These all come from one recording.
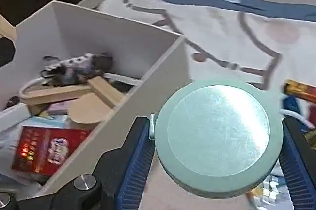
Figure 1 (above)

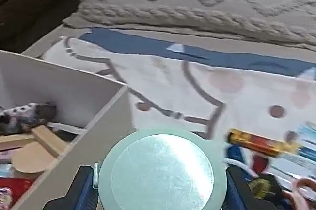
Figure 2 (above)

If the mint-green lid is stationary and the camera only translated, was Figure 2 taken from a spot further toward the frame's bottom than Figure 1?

no

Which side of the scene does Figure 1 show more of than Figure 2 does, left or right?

left

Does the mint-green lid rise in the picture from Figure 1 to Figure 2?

no

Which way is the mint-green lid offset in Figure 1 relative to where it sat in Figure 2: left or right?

right

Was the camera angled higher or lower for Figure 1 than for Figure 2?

lower

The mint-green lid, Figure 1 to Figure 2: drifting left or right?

left

